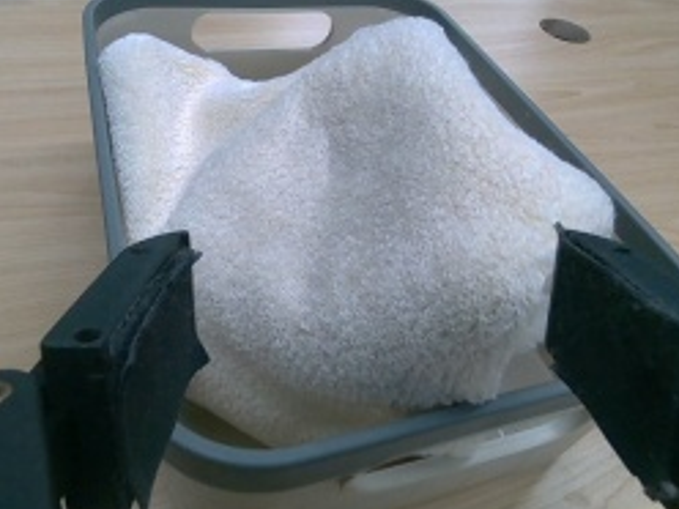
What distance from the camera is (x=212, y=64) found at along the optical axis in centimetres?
27.7

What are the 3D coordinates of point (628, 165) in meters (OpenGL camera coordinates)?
(0.204, 0.063, -0.427)

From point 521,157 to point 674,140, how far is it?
0.38 metres

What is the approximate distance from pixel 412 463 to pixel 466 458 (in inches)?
0.77

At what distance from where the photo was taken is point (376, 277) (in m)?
0.16

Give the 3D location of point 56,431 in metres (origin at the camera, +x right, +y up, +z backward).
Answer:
(-0.033, -0.021, -0.068)

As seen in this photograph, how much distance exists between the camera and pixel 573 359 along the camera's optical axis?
0.321 ft

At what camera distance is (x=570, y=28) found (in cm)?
58.2

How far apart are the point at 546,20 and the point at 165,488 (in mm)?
557

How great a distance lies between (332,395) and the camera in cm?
16.6

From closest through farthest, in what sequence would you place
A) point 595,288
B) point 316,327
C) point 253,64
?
point 595,288 < point 316,327 < point 253,64

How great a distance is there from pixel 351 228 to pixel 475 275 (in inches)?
1.70

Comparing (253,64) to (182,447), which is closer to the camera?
(182,447)

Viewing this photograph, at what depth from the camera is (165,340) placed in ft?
0.28

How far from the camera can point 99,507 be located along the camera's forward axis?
2.80 inches

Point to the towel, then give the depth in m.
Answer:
[376, 209], 0.169 m

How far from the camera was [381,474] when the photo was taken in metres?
0.18

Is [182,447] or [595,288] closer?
[595,288]
